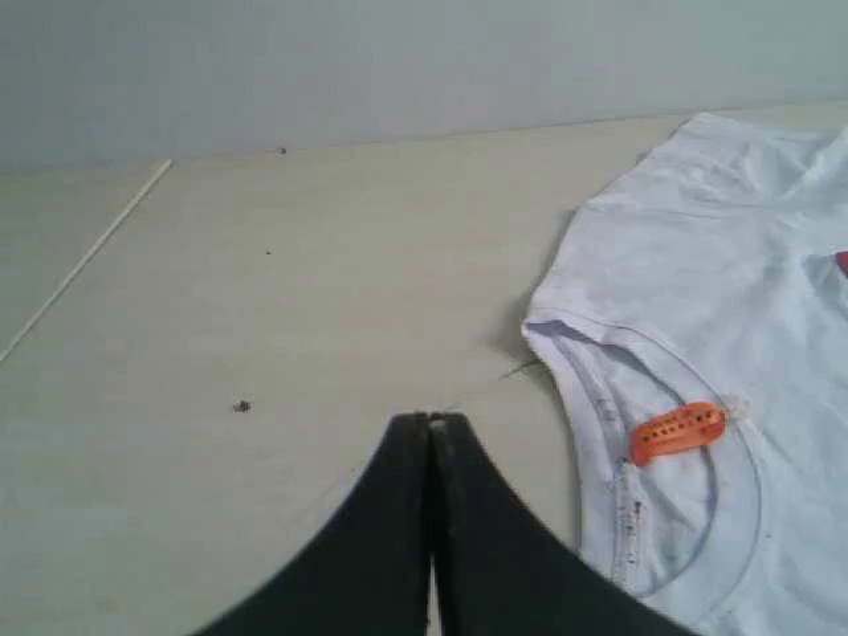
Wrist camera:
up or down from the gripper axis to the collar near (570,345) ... down
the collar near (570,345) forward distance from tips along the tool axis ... 25.6 cm
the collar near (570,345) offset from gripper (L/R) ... right 8.8 cm
